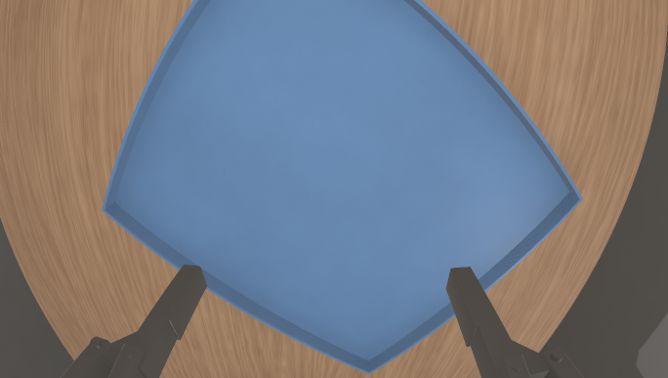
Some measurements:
<question>Would the tray at x=333, y=160 be more than 10 centimetres from the camera in this shot?
A. Yes
B. No</question>
<answer>A.</answer>
<question>I need the actual distance from the tray at x=333, y=160 to the surface at x=527, y=69, not the on-screen one.
A. 6 centimetres
B. 13 centimetres
C. 58 centimetres
D. 27 centimetres</question>
<answer>B.</answer>
<question>Distance of the surface at x=527, y=69 from the lens?
A. 5 centimetres
B. 8 centimetres
C. 14 centimetres</question>
<answer>C.</answer>
<question>camera distance: the surface at x=559, y=22 less than the surface at x=353, y=304?
A. Yes
B. No</question>
<answer>A.</answer>
